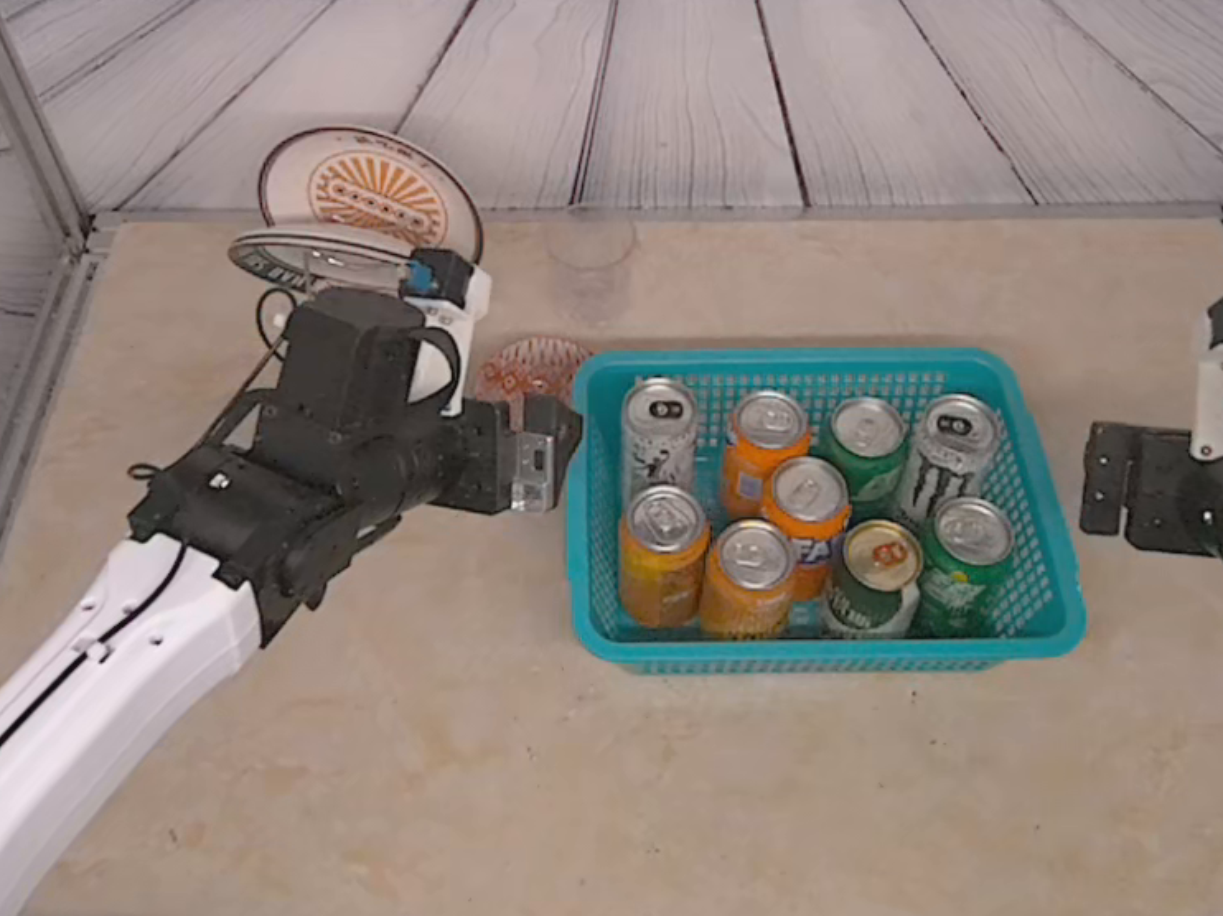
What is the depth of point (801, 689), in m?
0.913
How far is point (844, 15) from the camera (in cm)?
108.9
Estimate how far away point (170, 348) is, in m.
1.135
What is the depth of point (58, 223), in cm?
124.5
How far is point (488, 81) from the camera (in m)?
1.142
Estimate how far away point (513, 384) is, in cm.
107.2
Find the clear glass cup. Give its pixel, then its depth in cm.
(597, 249), 112.6 cm
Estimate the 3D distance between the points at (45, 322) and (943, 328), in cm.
86.1
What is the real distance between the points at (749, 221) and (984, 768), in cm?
56.5
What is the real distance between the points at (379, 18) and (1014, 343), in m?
0.642
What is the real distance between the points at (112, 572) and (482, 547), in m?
0.499
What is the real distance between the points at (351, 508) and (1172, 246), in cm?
94.1
